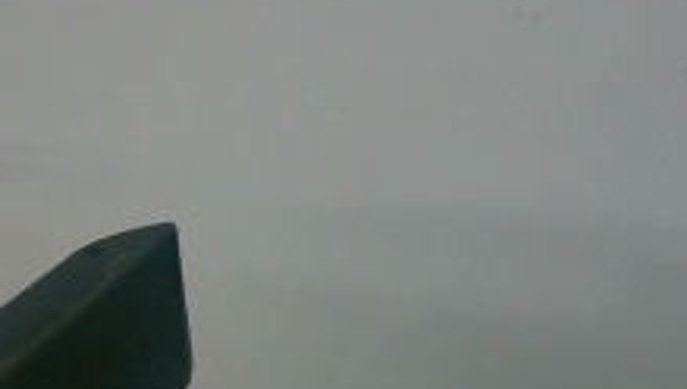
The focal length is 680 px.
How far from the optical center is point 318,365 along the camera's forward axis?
15.4cm

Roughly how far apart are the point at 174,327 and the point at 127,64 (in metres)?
0.162

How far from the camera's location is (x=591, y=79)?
18.0cm

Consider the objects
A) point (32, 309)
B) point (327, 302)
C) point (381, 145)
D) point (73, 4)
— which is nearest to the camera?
point (32, 309)

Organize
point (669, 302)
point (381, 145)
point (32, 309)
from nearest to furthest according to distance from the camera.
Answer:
point (32, 309) → point (669, 302) → point (381, 145)

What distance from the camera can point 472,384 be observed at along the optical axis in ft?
0.464

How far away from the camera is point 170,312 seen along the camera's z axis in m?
0.093

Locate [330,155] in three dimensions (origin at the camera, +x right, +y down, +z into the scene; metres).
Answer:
(-0.003, -0.011, 0.189)

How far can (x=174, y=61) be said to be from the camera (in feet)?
0.759

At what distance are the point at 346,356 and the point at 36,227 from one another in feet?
0.337

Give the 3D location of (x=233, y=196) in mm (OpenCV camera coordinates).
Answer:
(-29, 1, 190)

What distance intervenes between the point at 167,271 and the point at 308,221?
0.287 feet

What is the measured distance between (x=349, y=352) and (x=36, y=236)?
3.96 inches

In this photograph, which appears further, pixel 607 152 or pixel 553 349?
pixel 607 152

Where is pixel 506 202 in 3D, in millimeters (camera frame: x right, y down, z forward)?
(41, 2, 165)

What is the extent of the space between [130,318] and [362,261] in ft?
0.289

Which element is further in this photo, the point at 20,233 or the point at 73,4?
the point at 73,4

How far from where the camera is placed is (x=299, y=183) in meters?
0.186

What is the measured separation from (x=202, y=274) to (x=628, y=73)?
125mm

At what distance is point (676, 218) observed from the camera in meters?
0.150

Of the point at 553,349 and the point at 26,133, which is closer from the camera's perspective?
the point at 553,349

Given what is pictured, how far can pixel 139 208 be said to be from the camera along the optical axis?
197 mm

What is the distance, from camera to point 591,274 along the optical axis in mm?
148
